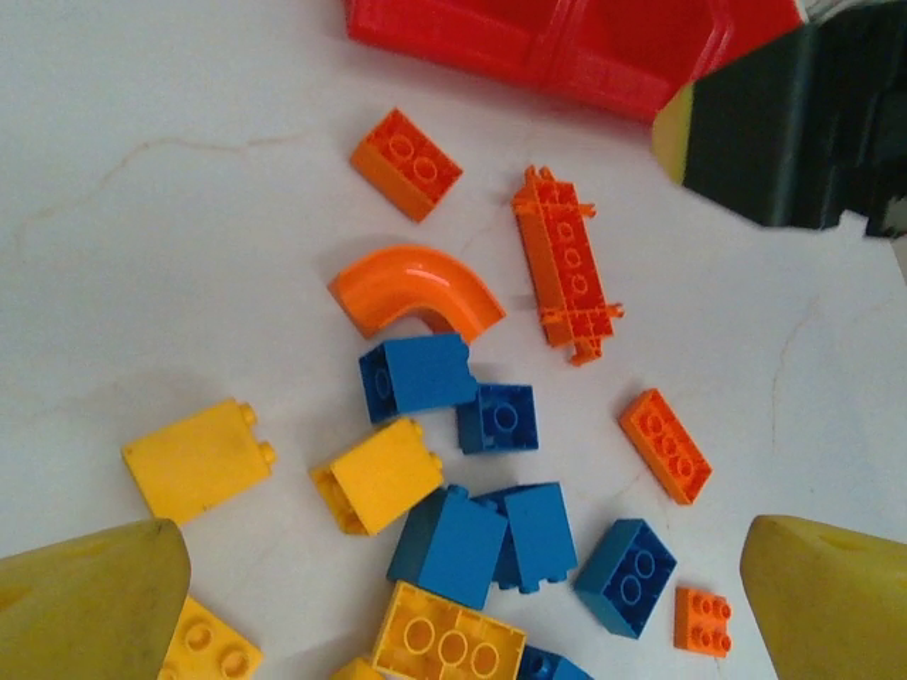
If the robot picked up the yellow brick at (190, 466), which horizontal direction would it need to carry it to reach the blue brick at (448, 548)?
right

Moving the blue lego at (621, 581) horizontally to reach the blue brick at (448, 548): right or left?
left

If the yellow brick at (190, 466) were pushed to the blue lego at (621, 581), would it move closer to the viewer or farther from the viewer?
farther

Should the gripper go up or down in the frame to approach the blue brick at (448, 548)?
down

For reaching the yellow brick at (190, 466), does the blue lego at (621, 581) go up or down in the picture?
up

